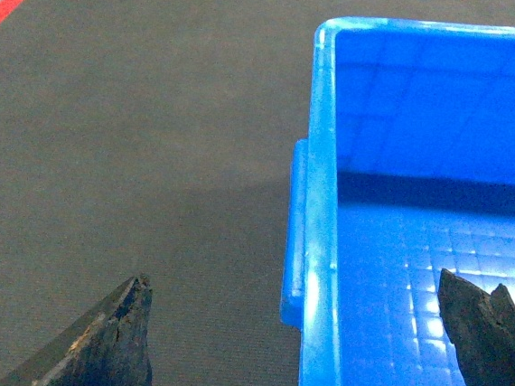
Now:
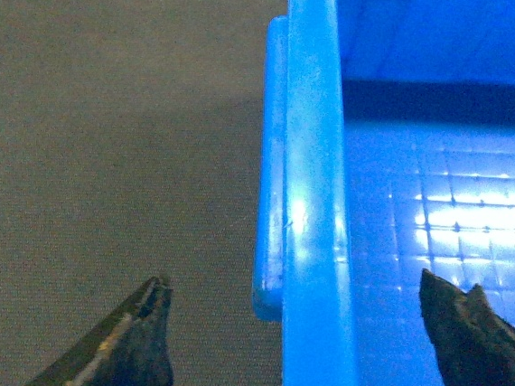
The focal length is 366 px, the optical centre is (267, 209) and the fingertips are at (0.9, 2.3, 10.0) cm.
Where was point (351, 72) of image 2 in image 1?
[354, 167]
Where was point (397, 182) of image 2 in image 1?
[390, 253]
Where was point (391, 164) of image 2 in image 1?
[384, 238]
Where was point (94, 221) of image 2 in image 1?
[147, 270]
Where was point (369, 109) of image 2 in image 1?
[370, 196]
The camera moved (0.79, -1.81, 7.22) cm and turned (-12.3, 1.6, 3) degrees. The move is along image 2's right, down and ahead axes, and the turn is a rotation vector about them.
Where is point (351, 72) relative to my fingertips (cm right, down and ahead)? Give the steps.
In image 1: (354, 167)
Lens distortion: small
With the camera's turn undone = (354, 167) rotated by (12.3, -1.6, -3) degrees = (343, 80)
Shift in x = 343 - 351 = -8 px, too small to triangulate
Depth ≈ 29.5 cm
Right of the camera = (x - centre x) * depth / focal length = (351 - 267) * 29.5 / 366 = 6.8 cm
Down from the camera = (y - centre y) * depth / focal length = (72 - 209) * 29.5 / 366 = -11.0 cm
Offset = (right, down, depth) - fingertips = (6.8, -11.0, 29.5) - (0.9, 2.3, 10.0) = (5.9, -13.3, 19.5) cm
Between the fingers? no
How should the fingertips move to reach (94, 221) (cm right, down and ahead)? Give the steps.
In image 1: (147, 270)
Lens distortion: small
With the camera's turn undone = (147, 270) rotated by (12.3, -1.6, -3) degrees = (139, 198)
Shift in x = 139 - 94 = 45 px
Pixels from centre = 139 - 267 = -128 px
Depth = (focal length * move right - pixels from centre * move ahead) / shift = (366 * 0.79 - (-128) * 7.22) / 45 = (289.14 - (-924.16)) / 45 = 1213.3 / 45 = 27.0 cm
Right of the camera = (x - centre x) * depth / focal length = (94 - 267) * 27.0 / 366 = -12.8 cm
Down from the camera = (y - centre y) * depth / focal length = (221 - 209) * 27.0 / 366 = 0.9 cm
Offset = (right, down, depth) - fingertips = (-12.8, 0.9, 27.0) - (0.9, 2.3, 10.0) = (-13.7, -1.4, 17.0) cm
Between the fingers? no
